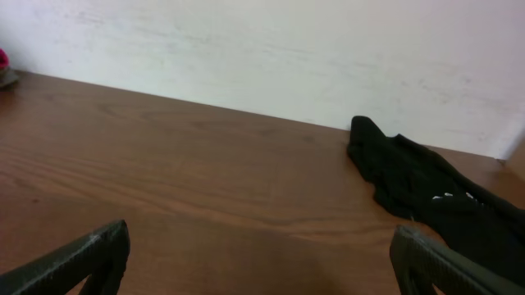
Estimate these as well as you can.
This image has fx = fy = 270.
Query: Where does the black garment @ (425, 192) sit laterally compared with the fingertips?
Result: Right by 25 cm.
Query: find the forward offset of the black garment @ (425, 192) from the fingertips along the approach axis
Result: Approximately 26 cm.
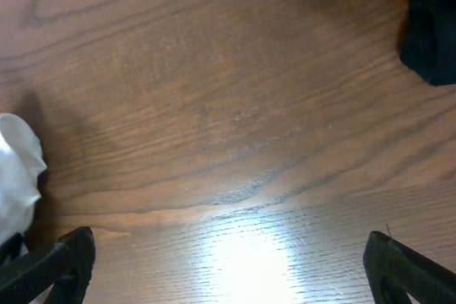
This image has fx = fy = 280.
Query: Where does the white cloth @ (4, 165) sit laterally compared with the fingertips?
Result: Left by 22 cm.
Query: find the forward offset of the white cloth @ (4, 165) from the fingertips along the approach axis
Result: Approximately 16 cm.
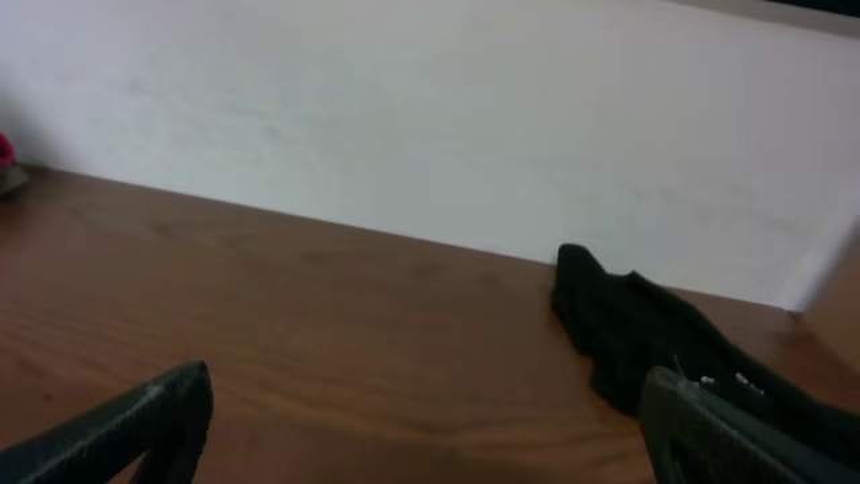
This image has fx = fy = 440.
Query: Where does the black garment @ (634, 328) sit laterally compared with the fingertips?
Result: Right by 22 cm.
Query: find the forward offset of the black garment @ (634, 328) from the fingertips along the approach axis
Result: Approximately 31 cm.
